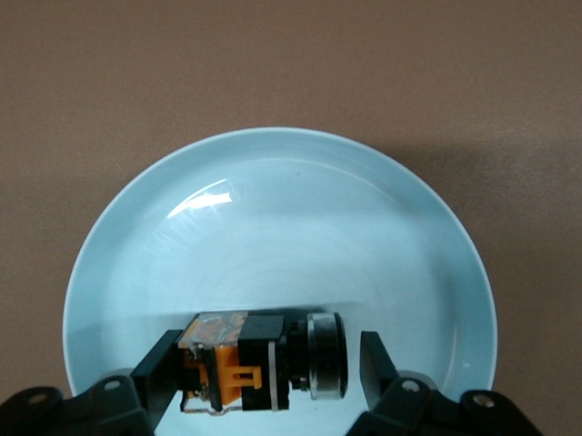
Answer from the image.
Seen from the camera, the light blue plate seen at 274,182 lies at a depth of 0.153m.
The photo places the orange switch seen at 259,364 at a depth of 0.136m.
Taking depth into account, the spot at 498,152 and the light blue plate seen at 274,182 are 0.102m apart.
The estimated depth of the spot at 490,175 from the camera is 0.158m.
